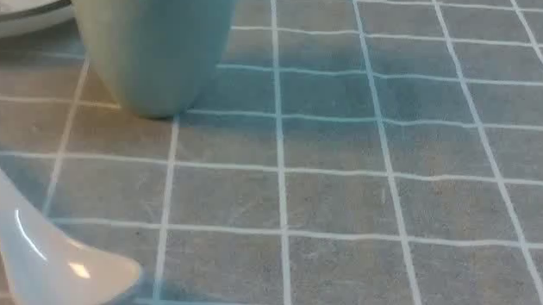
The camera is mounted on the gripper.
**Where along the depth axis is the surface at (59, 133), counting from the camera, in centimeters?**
35.4

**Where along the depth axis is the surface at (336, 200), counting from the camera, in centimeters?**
33.7

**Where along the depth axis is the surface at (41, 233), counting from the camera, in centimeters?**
29.3

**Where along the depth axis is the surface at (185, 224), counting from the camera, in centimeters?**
31.7

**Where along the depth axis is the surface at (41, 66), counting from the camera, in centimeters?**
39.2

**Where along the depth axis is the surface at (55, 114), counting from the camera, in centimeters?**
36.4

